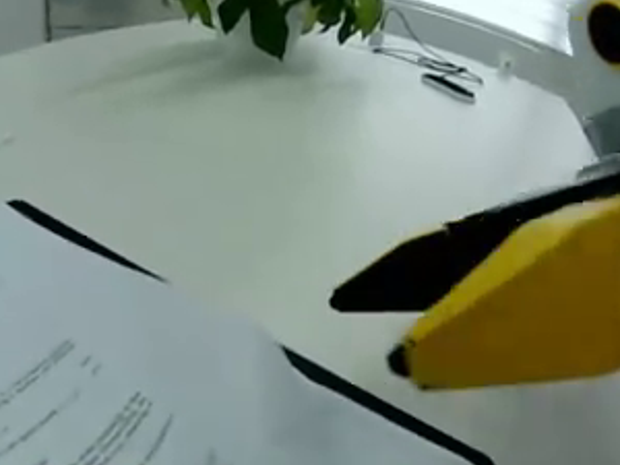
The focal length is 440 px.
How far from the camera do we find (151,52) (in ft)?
2.318

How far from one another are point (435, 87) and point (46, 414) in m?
0.797

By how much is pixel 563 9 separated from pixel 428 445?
227.8 centimetres

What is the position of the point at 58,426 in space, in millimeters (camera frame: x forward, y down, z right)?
(121, 64, -87)

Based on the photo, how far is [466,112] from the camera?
0.650m

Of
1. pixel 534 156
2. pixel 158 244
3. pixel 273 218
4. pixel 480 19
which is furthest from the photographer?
pixel 480 19

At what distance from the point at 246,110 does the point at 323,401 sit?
36.4 centimetres

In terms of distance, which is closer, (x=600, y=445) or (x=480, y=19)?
(x=600, y=445)

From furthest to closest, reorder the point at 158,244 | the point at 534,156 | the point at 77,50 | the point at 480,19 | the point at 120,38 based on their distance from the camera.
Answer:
the point at 480,19 > the point at 120,38 > the point at 77,50 > the point at 534,156 > the point at 158,244

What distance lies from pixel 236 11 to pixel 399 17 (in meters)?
1.731

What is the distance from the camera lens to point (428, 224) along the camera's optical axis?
0.996ft

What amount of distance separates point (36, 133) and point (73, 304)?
0.277 meters

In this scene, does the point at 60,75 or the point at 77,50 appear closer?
the point at 60,75

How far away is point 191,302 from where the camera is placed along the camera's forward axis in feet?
0.611

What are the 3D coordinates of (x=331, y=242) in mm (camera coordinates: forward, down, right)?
(260, 6, 13)

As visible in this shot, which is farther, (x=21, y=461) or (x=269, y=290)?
(x=269, y=290)

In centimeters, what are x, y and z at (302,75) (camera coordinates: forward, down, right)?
(64.0, -24.2, -0.6)

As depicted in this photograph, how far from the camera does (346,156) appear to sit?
382 millimetres

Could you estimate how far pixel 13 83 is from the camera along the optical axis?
524mm

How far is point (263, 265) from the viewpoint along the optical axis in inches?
9.08

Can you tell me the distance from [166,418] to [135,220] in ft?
0.484

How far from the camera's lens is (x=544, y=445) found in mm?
161

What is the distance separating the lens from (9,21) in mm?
1999
